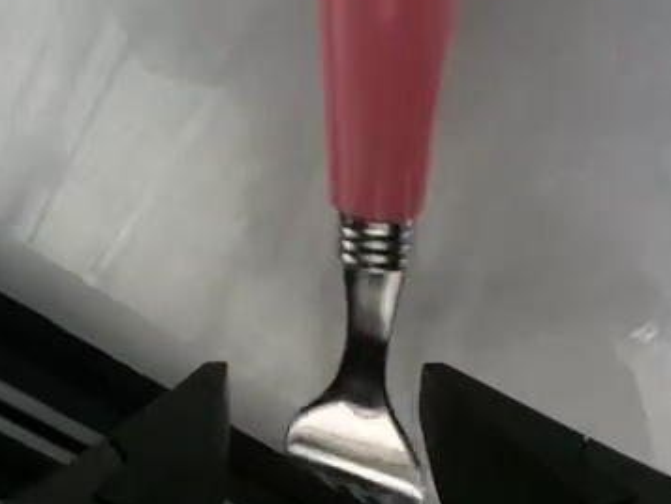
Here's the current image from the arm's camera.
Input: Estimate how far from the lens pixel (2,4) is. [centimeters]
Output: 11.9 centimeters.
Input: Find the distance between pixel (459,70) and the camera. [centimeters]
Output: 11.7 centimeters.
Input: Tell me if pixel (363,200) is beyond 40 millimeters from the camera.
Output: Yep.
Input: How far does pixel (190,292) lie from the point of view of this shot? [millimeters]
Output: 158 millimeters.
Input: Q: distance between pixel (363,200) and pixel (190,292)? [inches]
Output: 2.8 inches.
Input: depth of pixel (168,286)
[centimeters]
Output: 15.8 centimeters.
